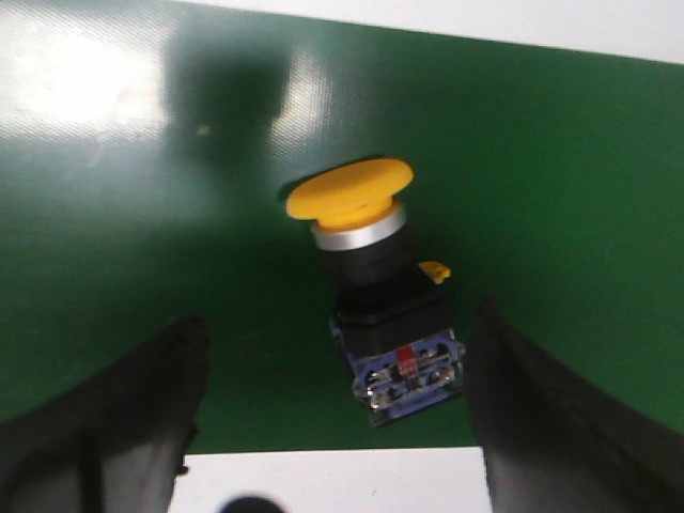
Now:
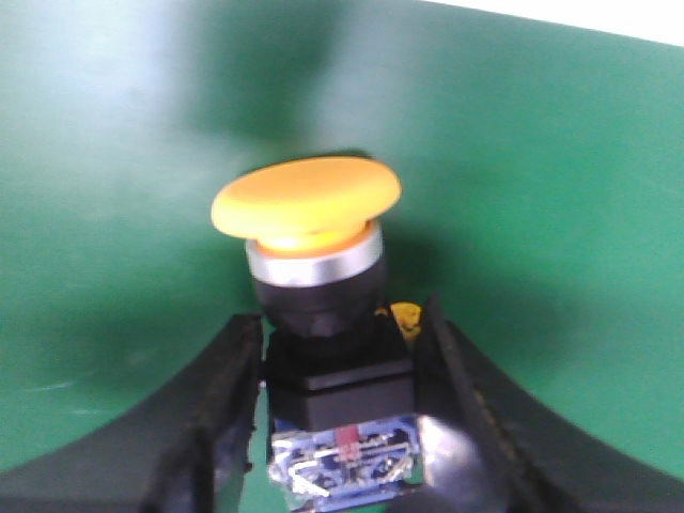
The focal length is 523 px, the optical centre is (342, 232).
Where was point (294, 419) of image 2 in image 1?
moved
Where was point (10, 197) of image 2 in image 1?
out of view
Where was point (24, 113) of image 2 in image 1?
out of view
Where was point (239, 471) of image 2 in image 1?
on the gripper
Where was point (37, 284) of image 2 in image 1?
out of view
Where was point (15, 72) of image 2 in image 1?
out of view
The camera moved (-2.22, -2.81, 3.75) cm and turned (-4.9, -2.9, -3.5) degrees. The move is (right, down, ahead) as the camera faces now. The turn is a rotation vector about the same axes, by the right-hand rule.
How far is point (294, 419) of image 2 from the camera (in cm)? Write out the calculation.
Same point in image 1: it moved, so can't triangulate
Estimated depth ≈ 11.2 cm
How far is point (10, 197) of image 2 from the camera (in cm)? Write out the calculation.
Same point in image 1: out of view, so can't triangulate
Estimated depth ≈ 12.3 cm
